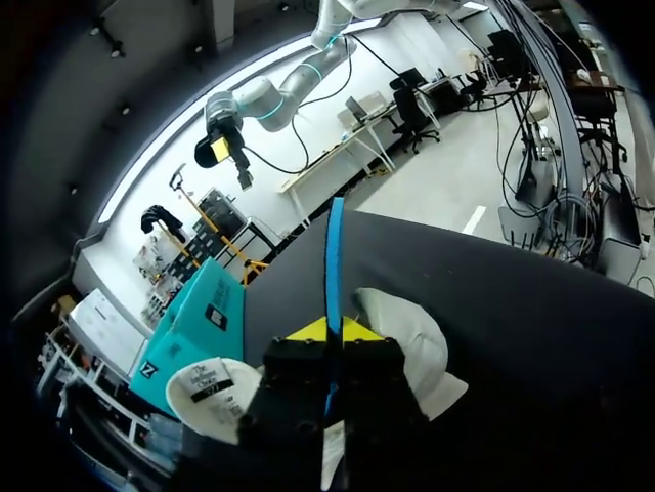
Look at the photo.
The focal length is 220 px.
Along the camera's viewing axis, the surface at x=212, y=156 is 38 centimetres out.
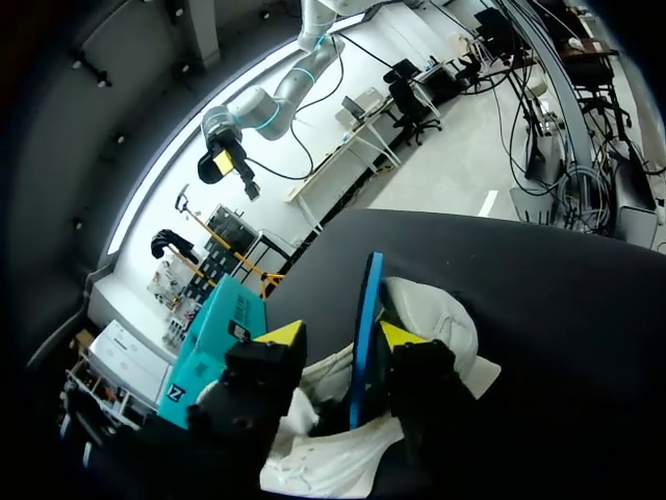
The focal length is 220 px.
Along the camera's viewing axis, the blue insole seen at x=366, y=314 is 10 centimetres out.
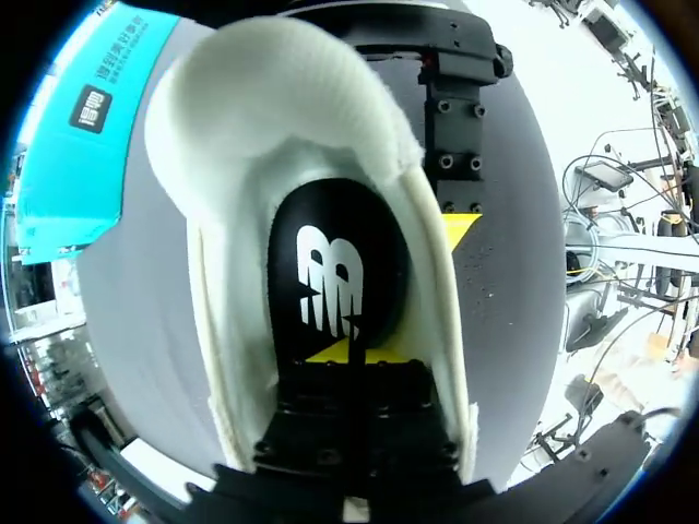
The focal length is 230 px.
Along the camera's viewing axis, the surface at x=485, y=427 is 14 centimetres out.
